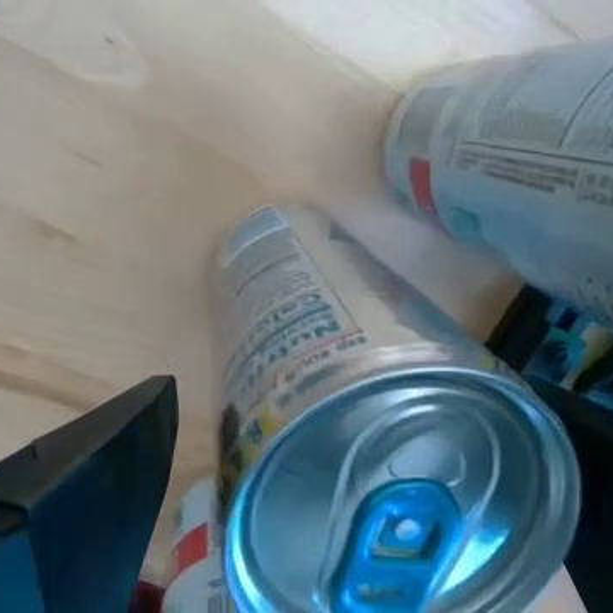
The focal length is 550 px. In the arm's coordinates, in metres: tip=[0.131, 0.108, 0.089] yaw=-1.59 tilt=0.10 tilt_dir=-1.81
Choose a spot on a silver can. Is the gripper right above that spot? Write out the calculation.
Silver can: pixel (397, 486)
Where the gripper would land: (355, 399)
Error right in the image ≈ 0.000 m
Error up in the image ≈ 0.006 m, after correcting for the viewing angle (in raw pixels, the point is below the landing spot)
Image right, in the arm's axes = (cos(yaw), sin(yaw)) = (cos(-1.59), sin(-1.59)) = (-0.019, -1.000)
Image up, in the arm's axes = (-sin(yaw), cos(yaw)) = (1.000, -0.019)
Move = error right × image right + error up × image up = 0.000 × (-0.019, -1.000) + 0.006 × (1.000, -0.019) = (0.006, 0.000) m
New position = tip + move = (0.131, 0.108) + (0.006, 0.000) = (0.137, 0.108) m
Distance to move = √(0.006² + 0.000²) = 0.006 m
Lined up (within 0.02 m)? 0.006 < 0.02, so yes
